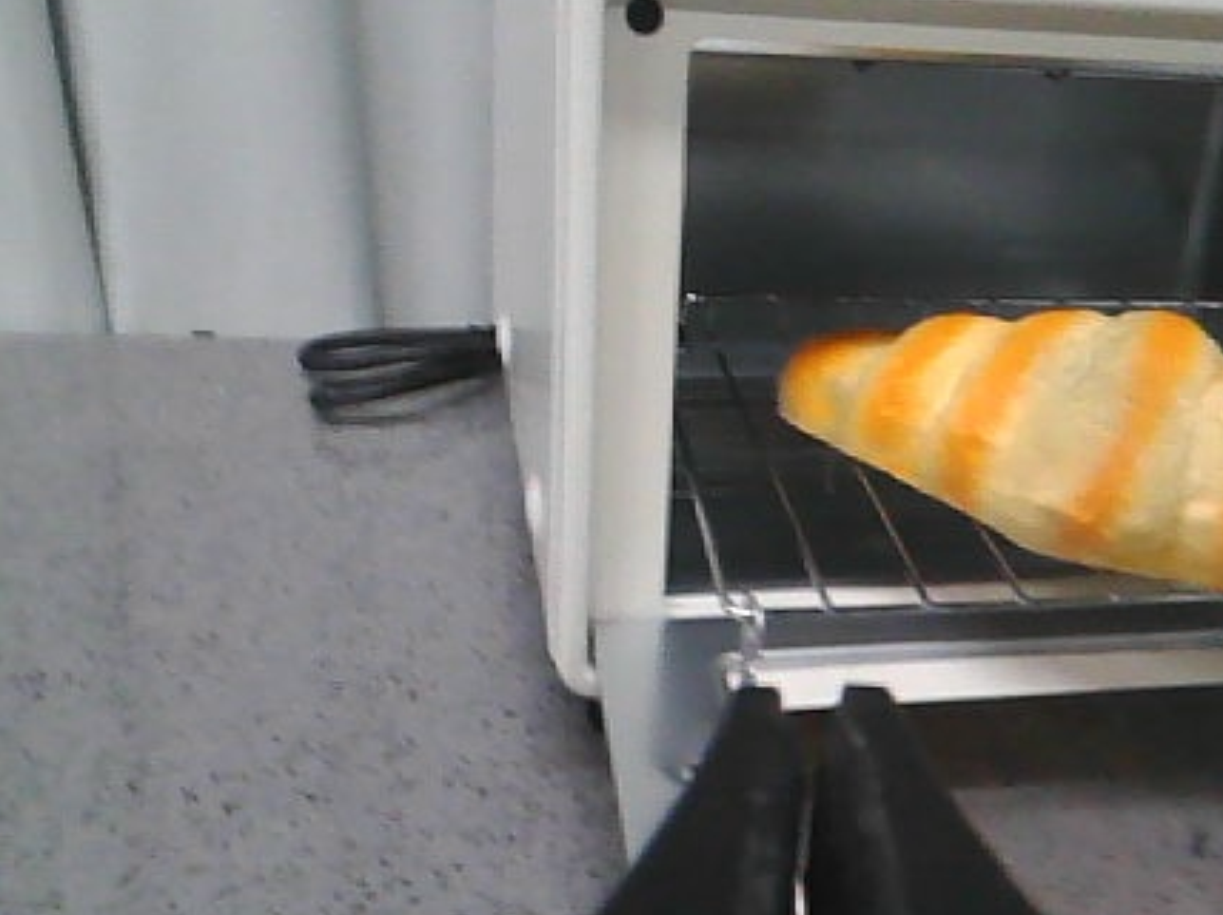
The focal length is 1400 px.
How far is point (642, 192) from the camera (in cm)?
29.8
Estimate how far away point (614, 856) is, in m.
0.335
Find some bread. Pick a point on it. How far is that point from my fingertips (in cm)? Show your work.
Where the fingertips would meet: at (808, 788), depth ≈ 11.6 cm
Bread: at (1101, 437), depth ≈ 30.5 cm
Ahead = object depth - fingertip depth = 30.5 - 11.6 = 18.9 cm
Right of the fingertips ≈ 6.3 cm
Down from the fingertips ≈ -2.2 cm
Distance = √(ahead² + right² + down²) = √(18.9² + 6.3² + (-2.2)²) = 20.0 cm
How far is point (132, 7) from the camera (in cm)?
54.8
